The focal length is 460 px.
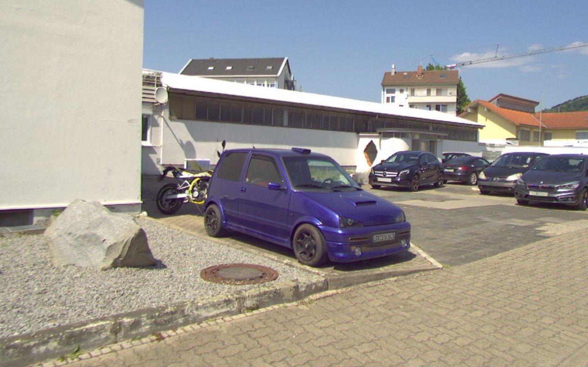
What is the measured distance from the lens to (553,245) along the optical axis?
24.7 ft

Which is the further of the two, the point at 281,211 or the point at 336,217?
the point at 281,211

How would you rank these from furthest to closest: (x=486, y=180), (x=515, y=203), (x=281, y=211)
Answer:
(x=486, y=180)
(x=515, y=203)
(x=281, y=211)

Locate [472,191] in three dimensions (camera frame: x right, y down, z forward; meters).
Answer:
(7.00, 0.29, 18.37)

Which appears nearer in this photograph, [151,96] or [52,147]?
[52,147]

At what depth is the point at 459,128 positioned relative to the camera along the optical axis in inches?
1342

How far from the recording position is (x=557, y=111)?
208ft

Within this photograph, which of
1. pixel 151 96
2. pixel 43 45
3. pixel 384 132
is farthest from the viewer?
pixel 384 132

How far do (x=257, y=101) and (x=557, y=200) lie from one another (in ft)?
43.9

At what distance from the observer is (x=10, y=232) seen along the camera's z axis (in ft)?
21.5

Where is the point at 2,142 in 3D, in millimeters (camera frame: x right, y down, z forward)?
(-4383, -595, 6828)

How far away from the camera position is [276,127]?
22720 millimetres

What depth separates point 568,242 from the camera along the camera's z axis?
7.79m

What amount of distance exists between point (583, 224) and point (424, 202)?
434cm

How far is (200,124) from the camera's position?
19899 millimetres

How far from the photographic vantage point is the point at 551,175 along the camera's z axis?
13.5 m

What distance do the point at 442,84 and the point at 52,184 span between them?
79333mm

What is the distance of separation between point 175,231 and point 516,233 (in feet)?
19.8

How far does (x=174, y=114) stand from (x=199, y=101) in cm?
144

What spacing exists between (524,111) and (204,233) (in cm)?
6607

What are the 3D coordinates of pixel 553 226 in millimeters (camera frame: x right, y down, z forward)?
(5130, 812, 9345)

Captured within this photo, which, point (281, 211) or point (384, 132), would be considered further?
point (384, 132)

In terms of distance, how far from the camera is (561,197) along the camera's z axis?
1315 cm
